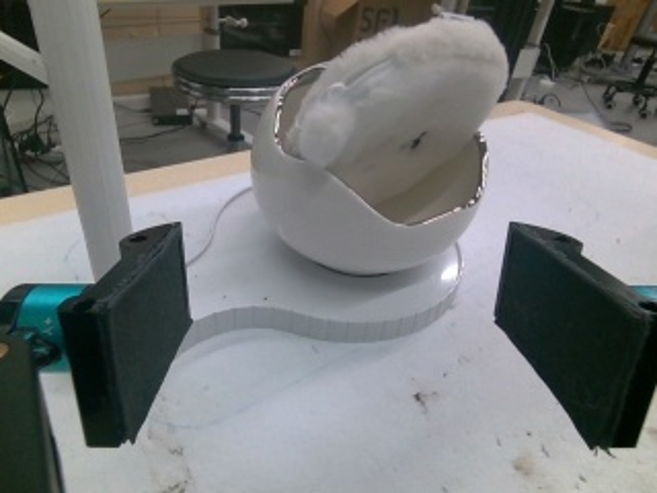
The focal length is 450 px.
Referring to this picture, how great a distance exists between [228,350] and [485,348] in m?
0.142

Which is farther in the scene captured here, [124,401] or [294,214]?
[294,214]

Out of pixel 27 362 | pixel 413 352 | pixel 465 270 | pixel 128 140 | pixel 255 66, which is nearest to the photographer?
pixel 27 362

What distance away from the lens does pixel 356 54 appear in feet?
0.650

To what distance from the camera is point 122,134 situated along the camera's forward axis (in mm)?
1882

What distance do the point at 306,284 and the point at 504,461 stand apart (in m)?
0.130

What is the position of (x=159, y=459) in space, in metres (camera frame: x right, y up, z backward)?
(-0.070, -0.088, -0.180)

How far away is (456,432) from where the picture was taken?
20.9 cm

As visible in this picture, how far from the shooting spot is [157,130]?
1948mm

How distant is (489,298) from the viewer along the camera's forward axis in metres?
0.291

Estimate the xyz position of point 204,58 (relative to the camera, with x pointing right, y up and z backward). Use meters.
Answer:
(-0.316, 0.478, -1.114)

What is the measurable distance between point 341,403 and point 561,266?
152 mm

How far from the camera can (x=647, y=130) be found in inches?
104.49

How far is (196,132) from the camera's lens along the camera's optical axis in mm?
1982

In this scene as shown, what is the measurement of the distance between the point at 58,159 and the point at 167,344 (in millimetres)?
1845

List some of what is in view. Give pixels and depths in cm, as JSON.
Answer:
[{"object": "tall white post", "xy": [83, 134], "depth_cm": 15.6}, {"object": "white plush toy", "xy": [403, 97], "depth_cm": 19.3}, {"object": "white egg-shaped bowl", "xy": [362, 218], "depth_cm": 21.4}]

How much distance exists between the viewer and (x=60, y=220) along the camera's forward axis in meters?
0.301

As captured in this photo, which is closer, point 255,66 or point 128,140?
point 255,66
